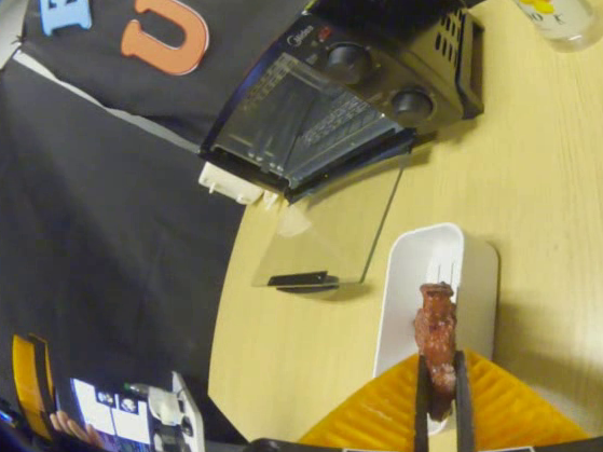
Estimate the camera's range to the spot at <206, 131>. I need it in millimetres.
1169 mm
The white tray near <433, 273> is less than 500 mm from camera, true?
Yes
What's farther from the viewpoint: the spot at <179, 114> or the spot at <387, 233>?
The spot at <179, 114>
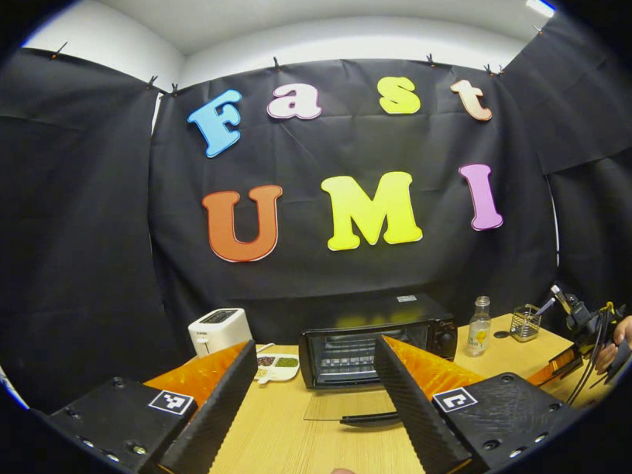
Estimate the camera's range to the white toaster near <219, 330>. I need it in millimetres.
579 mm
The spot at <384, 106> is less than 1200 mm from camera, true?
Yes
What's farther from the viewpoint: the spot at <498, 284> or the spot at <341, 101>?
The spot at <341, 101>
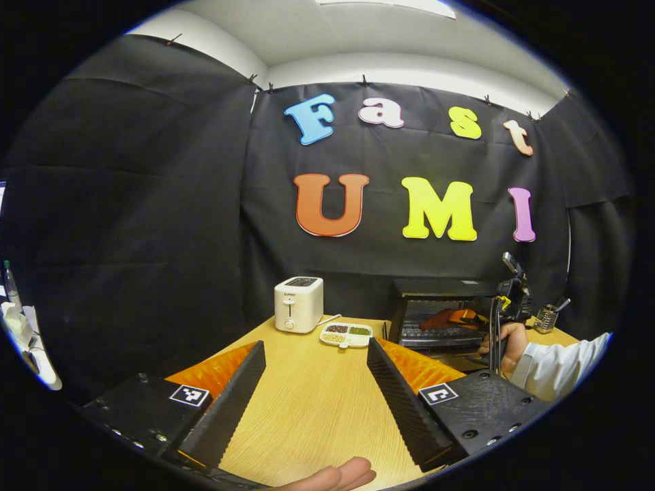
Estimate the camera's range to the white divided dish near <346, 335>. I need it in millimetres.
576 mm
The white toaster near <297, 303> is less than 300 mm from camera, true?
No
